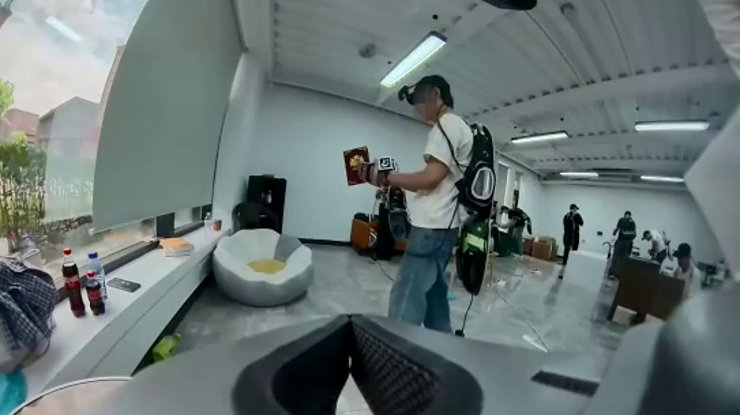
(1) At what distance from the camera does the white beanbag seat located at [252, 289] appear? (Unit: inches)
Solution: 52.7 in from the camera.
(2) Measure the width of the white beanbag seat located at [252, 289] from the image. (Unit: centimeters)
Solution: Around 75.3 cm across.
